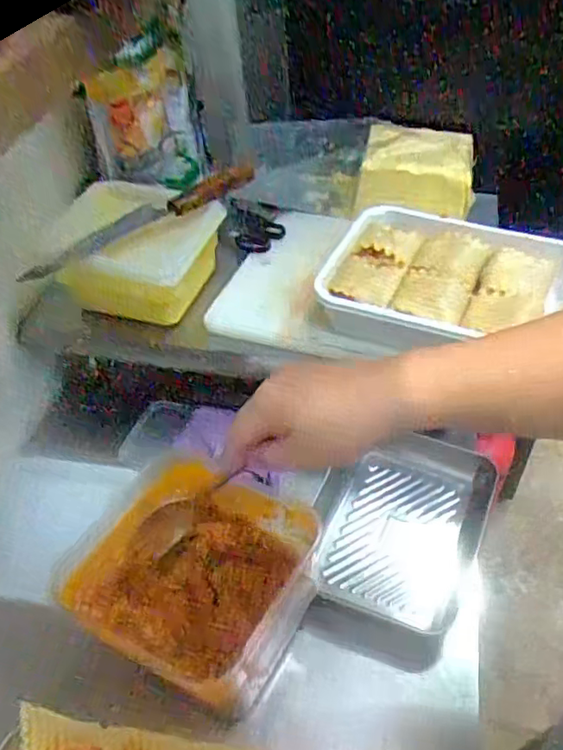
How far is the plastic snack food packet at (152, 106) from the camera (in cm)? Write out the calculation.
Edge pixels: (147, 26), (183, 189)
Actual size ≈ 22.8 cm
Size in the image = √((183 - 147)² + (189 - 26)²) = 167 px
Focal length ≈ 590 px
Depth = focal length · actual size / size in the image = 590 · 22.8 / 167 = 80.6 cm
